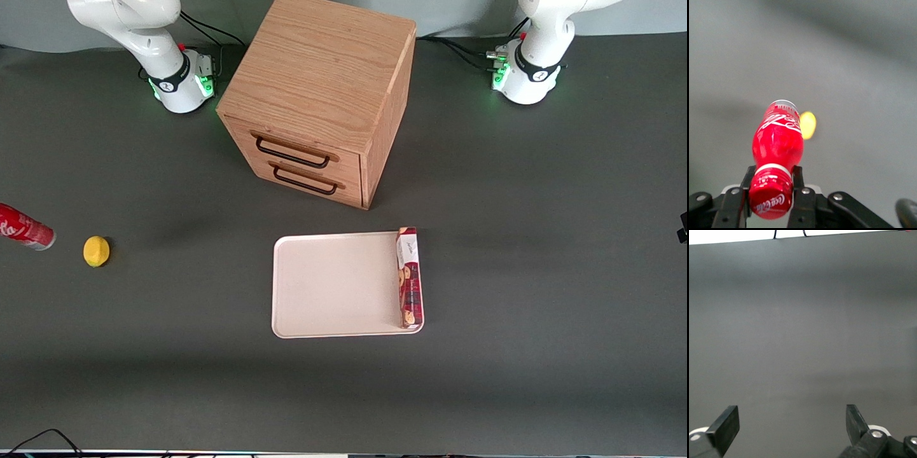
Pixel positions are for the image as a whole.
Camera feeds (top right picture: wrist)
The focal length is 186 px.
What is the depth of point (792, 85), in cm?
55.4
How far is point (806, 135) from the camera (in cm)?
54.7
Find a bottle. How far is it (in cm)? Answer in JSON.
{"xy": [778, 139], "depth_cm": 14.6}
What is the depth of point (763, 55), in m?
0.537
